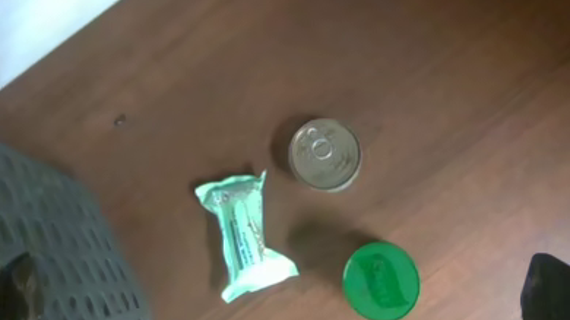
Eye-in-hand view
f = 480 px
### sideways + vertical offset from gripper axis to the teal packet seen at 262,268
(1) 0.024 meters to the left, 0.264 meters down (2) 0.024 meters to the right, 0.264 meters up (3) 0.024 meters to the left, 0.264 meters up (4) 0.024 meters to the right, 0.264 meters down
(1) 0.024 meters to the left, 0.264 meters down

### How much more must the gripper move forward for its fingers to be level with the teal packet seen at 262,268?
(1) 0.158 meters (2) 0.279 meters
(2) 0.279 meters

